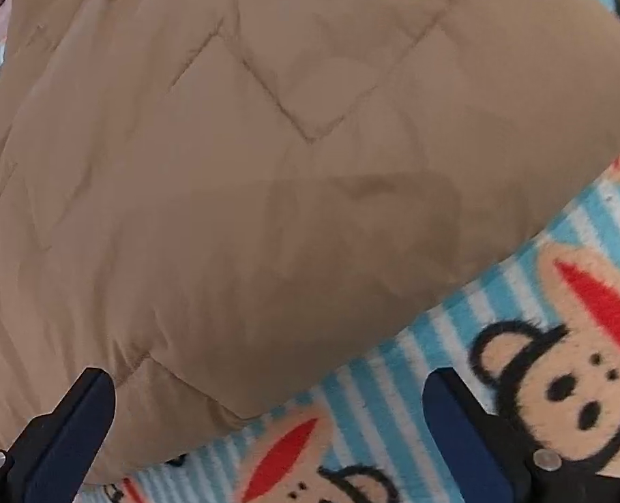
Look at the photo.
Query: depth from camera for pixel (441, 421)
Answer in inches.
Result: 3.8 inches
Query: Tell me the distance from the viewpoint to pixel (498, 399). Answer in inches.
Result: 5.2 inches
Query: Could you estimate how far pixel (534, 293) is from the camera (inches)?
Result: 5.1 inches
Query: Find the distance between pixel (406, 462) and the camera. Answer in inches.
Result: 5.9 inches
